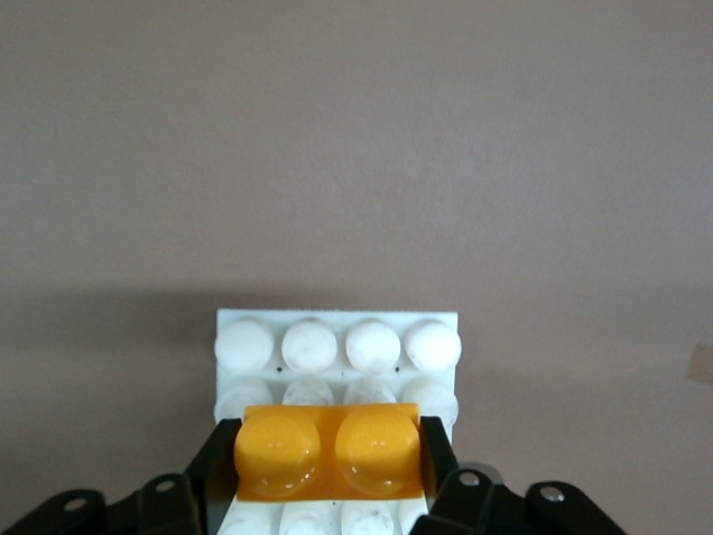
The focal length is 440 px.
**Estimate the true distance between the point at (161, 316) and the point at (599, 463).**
10.1 inches

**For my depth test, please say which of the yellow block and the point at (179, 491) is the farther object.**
the yellow block

